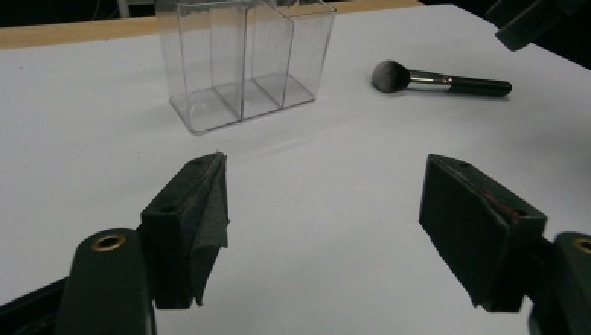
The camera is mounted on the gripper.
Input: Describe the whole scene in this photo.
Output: Two dark gripper fingers reach in from the lower left and lower right, with a gap between them. Beyond them, a clear plastic container with dividers stands near a makeup brush lying on its side. Another dark object pokes in at the top right corner.
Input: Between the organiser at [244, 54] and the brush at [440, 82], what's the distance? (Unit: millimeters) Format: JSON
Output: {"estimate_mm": 227}
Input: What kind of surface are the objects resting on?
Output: They are resting on a flat, plain white surface.
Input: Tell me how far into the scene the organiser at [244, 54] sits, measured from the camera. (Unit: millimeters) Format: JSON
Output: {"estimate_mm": 235}
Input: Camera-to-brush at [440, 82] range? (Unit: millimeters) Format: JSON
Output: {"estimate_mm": 354}
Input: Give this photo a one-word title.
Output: Gripper
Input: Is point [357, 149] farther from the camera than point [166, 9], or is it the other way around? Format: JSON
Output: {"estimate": "point [357, 149]"}
